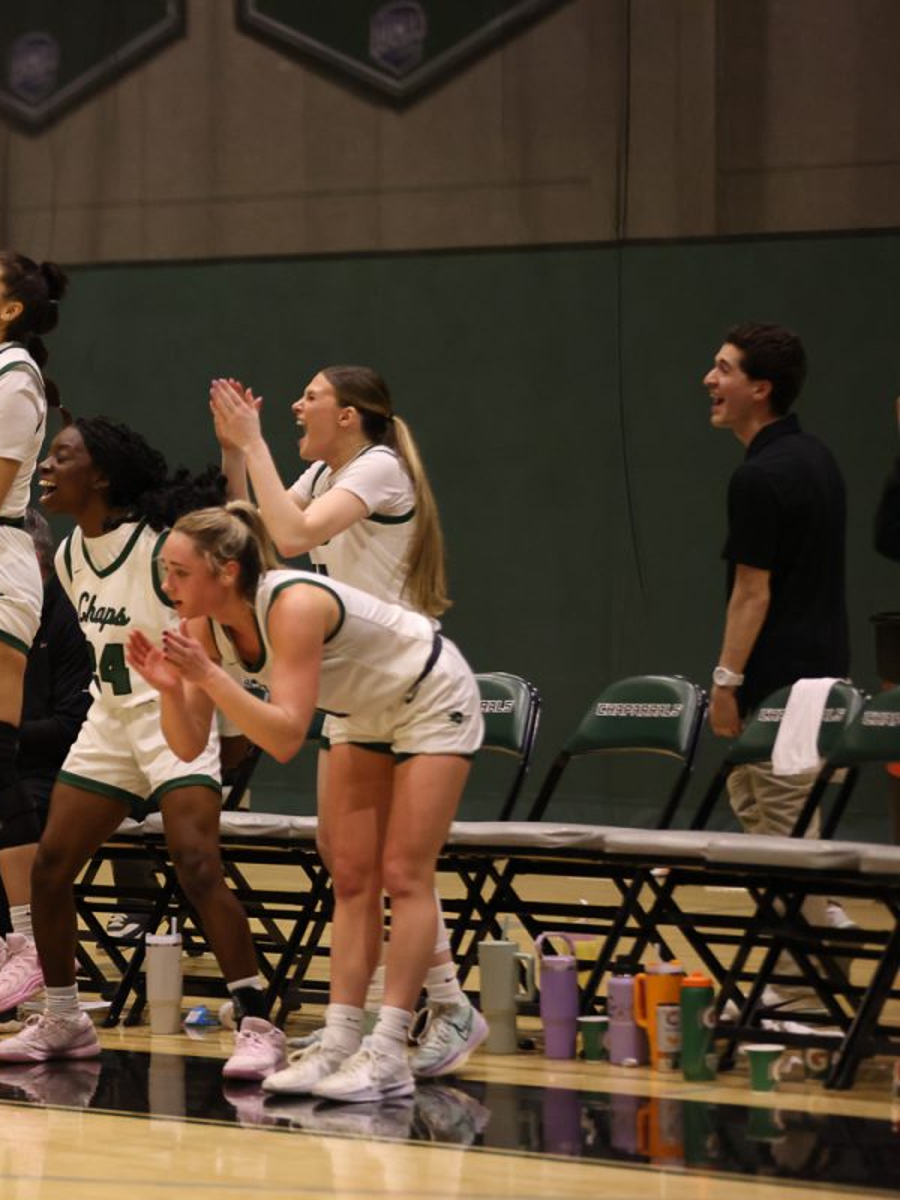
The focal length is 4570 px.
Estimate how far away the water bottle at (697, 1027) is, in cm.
1078.1
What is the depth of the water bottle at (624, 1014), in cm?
1113.3
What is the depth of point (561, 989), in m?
11.336
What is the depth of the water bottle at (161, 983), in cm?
1225.8
